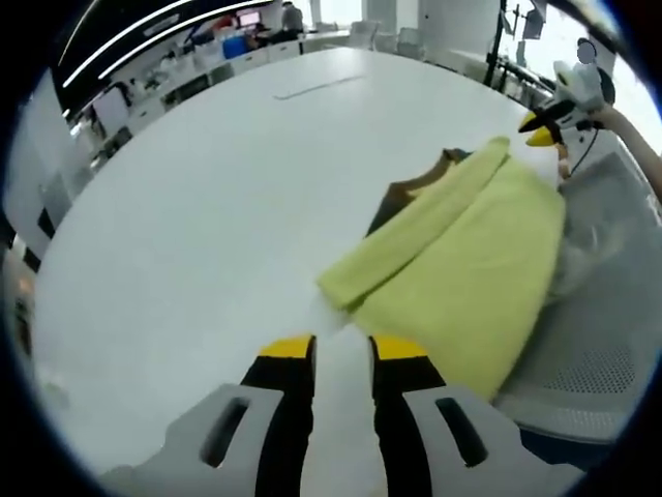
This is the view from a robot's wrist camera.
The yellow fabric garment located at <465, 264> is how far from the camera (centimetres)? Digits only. 17.5
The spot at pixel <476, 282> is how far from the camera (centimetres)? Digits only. 16.5
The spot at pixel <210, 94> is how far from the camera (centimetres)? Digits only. 58.2
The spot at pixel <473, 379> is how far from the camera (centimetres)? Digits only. 11.9
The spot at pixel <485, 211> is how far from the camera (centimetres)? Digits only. 20.7
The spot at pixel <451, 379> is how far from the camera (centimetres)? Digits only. 12.4
